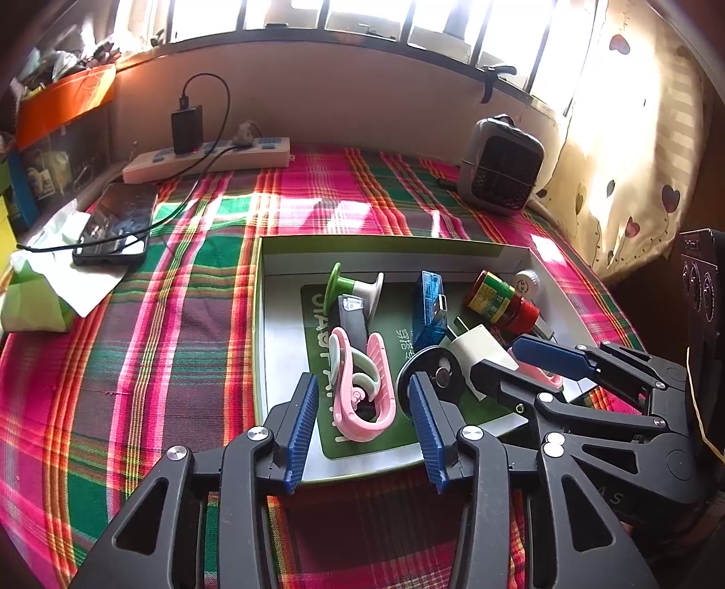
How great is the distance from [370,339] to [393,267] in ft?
0.324

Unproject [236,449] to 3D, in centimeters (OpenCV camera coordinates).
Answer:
(-3.7, 4.2, 6.9)

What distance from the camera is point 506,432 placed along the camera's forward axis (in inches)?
5.54

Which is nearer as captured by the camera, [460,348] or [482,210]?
[460,348]

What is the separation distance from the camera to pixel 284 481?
6.5 centimetres

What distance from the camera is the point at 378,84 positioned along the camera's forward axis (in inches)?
14.36

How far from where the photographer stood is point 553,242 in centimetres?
36.5

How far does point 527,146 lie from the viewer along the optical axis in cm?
28.8

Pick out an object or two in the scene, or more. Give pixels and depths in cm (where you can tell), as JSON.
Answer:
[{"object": "pink clip", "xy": [359, 394], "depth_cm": 10.5}, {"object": "phone", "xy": [118, 222]}, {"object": "curtain", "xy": [635, 159]}, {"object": "green-white hook", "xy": [354, 283], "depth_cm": 16.9}, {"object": "small grey heater", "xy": [503, 168], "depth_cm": 31.5}, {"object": "power strip", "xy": [209, 159], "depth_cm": 29.4}]

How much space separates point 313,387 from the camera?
111mm

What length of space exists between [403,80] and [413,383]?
49.7 cm

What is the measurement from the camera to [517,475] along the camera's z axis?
62 mm

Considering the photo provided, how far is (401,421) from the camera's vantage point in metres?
0.143

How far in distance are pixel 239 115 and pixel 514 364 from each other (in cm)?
51.8

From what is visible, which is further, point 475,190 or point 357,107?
point 357,107

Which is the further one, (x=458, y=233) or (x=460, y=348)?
(x=458, y=233)

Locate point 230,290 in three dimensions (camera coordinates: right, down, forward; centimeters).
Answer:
(-9.3, -1.3, 18.3)

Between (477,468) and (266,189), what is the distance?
12.57 inches
